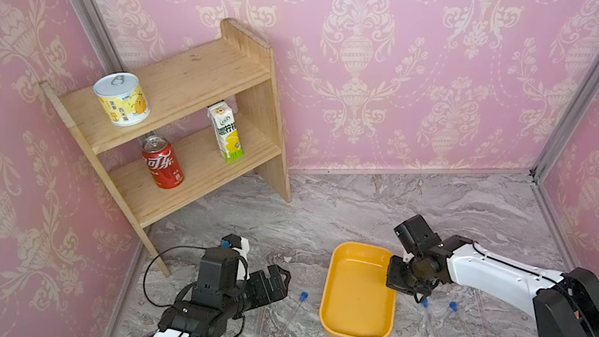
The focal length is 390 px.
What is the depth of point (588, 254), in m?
1.047
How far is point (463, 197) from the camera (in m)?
1.173
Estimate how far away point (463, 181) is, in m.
1.208
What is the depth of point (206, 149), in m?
0.991
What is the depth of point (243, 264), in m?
0.651
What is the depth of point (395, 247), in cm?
105.8
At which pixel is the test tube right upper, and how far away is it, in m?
(453, 305), 0.952 m
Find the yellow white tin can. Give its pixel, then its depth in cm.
(122, 95), 67.2 cm
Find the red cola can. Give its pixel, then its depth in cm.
(158, 152), 82.1 cm
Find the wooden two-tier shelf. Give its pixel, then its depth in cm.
(159, 134), 115.6 cm
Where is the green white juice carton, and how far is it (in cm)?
(221, 115), 86.7 cm
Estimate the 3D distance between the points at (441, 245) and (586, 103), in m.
0.676
